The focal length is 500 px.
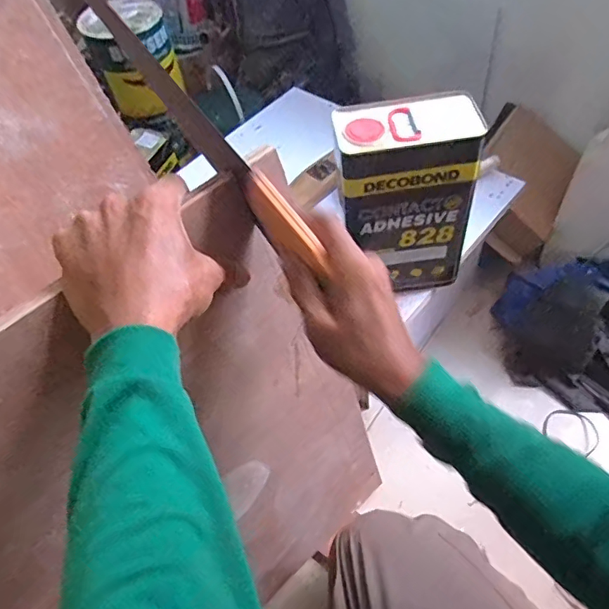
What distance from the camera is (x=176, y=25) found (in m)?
1.26

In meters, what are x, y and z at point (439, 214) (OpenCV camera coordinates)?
(0.176, -0.111, 0.650)

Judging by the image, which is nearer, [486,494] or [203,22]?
[486,494]

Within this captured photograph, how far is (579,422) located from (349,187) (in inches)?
25.18

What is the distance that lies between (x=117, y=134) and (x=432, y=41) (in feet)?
5.63

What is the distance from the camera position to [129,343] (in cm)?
30.6

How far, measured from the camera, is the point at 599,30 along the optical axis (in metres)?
1.67

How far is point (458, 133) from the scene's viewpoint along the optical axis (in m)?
0.57

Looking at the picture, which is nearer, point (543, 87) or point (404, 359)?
point (404, 359)

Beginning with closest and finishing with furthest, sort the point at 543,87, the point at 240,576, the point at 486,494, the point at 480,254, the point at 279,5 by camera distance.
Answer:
the point at 240,576, the point at 486,494, the point at 480,254, the point at 279,5, the point at 543,87

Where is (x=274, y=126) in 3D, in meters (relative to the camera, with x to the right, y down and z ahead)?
(-0.054, -0.349, 1.080)

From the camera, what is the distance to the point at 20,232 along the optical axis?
65.6 centimetres

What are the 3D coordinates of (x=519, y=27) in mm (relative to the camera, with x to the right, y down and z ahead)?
(762, -951, 1853)

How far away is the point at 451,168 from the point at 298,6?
2.899 ft

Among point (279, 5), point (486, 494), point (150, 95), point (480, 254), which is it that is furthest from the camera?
point (279, 5)

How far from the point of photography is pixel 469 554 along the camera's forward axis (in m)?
0.56

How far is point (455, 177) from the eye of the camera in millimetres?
608

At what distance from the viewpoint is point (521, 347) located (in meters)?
0.96

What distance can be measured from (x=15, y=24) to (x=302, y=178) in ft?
1.41

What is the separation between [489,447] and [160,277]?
268 millimetres

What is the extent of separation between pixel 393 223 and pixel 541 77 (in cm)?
161.7

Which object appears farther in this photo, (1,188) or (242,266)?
(1,188)

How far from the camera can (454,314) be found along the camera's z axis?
108.4cm
